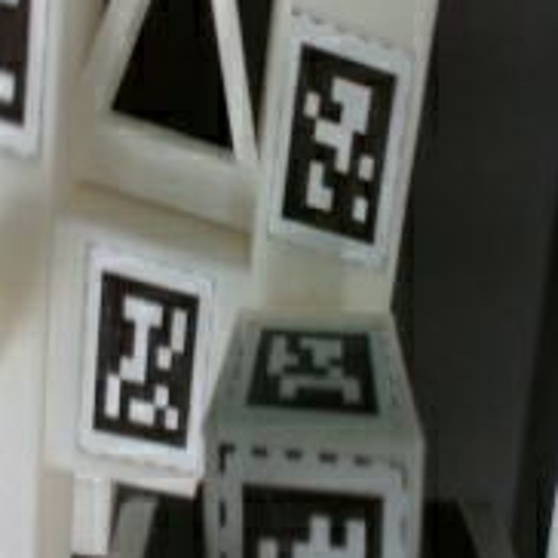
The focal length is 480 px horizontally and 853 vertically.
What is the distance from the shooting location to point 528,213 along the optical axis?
208 mm

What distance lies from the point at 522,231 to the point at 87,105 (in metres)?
0.180

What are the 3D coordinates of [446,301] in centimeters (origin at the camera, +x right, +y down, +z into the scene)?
(7.2, 0.6, 21.1)

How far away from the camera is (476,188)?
0.671 ft

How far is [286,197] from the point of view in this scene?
0.322 ft

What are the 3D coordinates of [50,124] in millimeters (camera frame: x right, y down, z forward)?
(-44, -17, 94)

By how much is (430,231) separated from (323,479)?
15.5cm

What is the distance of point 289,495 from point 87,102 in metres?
0.067

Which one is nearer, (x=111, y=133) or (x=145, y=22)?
(x=111, y=133)

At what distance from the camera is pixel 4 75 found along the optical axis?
0.092 m

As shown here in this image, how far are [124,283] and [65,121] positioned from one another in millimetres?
22

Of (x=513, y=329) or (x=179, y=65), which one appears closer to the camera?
(x=179, y=65)

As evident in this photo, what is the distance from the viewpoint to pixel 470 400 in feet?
0.716

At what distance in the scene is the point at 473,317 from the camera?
0.213m

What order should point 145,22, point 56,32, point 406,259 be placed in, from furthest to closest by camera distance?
point 406,259
point 145,22
point 56,32

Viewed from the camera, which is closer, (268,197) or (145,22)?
(268,197)

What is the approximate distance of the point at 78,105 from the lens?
0.334ft

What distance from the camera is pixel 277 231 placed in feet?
0.324

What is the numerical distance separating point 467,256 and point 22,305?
0.173 metres

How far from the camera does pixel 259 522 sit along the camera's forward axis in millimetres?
65

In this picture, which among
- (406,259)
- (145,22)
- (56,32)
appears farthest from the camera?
(406,259)

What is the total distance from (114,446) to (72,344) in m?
0.015

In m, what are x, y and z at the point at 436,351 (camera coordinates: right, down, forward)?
(0.069, 0.018, 0.214)
